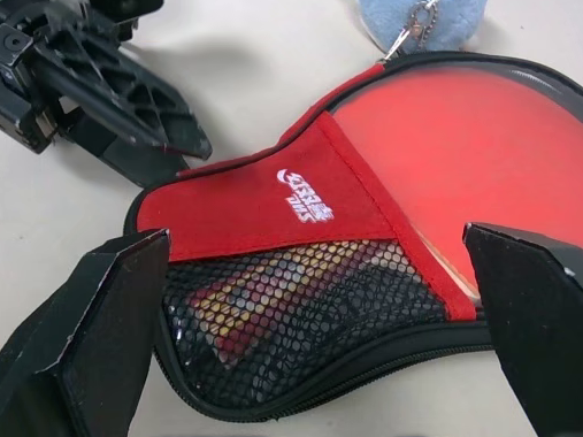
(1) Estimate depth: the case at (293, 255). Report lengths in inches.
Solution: 7.1
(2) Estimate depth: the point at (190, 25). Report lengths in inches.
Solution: 11.1
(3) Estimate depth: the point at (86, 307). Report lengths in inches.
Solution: 2.5
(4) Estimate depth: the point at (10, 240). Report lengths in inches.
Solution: 7.7
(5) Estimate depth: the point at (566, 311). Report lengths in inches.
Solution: 2.8
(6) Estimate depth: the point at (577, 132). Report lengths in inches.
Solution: 9.6
